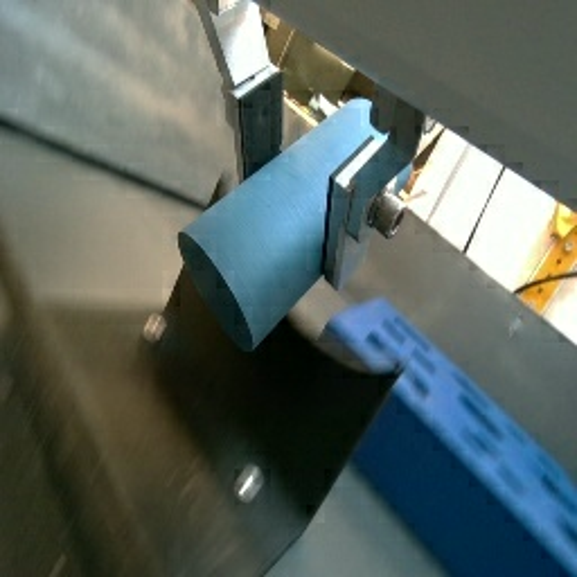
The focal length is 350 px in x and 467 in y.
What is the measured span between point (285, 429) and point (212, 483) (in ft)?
0.12

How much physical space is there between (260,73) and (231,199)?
0.131 feet

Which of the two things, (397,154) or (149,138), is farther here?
(149,138)

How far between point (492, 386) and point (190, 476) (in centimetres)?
48.3

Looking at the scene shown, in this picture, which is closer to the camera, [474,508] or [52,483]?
[52,483]

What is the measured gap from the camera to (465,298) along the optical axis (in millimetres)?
520

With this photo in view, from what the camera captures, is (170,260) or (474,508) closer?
(474,508)

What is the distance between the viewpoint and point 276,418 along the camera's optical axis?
0.16m

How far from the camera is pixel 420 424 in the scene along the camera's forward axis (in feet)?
0.68

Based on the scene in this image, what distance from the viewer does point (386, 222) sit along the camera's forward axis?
10.8 centimetres

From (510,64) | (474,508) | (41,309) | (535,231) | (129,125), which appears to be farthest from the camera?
(535,231)

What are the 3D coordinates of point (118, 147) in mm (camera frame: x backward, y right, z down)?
(-327, -153, -99)

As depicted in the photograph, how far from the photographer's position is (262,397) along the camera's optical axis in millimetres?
168

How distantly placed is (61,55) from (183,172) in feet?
0.45

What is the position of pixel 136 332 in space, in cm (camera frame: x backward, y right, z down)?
(-17.4, -7.2, 1.6)

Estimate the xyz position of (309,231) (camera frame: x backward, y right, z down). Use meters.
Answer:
(-0.125, 0.010, -0.015)

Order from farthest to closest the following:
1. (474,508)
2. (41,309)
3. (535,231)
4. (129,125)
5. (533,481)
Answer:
(535,231), (129,125), (533,481), (474,508), (41,309)

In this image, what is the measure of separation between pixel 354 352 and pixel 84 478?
15.6 cm

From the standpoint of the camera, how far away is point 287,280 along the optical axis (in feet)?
0.40

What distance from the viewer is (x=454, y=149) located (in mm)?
666

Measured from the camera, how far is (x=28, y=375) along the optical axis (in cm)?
12.7

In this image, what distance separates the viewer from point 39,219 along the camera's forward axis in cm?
20.4

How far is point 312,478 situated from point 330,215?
3.53 inches
